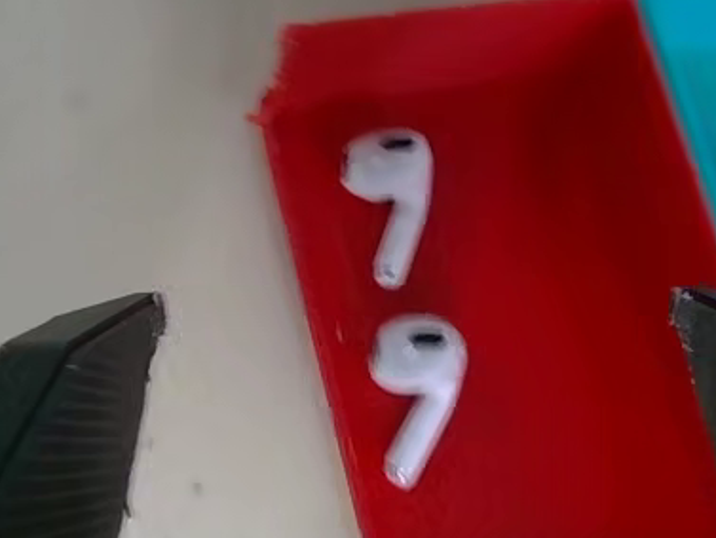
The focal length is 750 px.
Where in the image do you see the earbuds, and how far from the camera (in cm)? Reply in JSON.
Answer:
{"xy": [390, 192], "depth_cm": 17.3}

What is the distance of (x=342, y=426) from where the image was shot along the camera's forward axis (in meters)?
0.161

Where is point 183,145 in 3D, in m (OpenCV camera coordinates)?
(-0.039, -0.027, 0.168)

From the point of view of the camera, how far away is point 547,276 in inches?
7.08

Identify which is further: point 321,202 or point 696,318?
point 321,202

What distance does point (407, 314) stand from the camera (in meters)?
0.170

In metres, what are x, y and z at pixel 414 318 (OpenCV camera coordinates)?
(0.013, 0.011, 0.167)

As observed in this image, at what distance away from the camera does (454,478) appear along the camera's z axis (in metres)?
0.162

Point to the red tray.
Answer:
(546, 371)

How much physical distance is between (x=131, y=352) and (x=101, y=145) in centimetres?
8.6

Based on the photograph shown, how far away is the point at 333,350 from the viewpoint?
0.165 m

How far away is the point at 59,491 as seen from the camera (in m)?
0.071

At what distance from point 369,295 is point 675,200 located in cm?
7.3

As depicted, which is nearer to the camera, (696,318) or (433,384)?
(696,318)

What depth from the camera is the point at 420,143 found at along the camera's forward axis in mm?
174

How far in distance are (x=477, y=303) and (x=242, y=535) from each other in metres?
0.072

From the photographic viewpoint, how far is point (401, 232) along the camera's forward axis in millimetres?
171

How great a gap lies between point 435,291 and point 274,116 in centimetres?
5.5
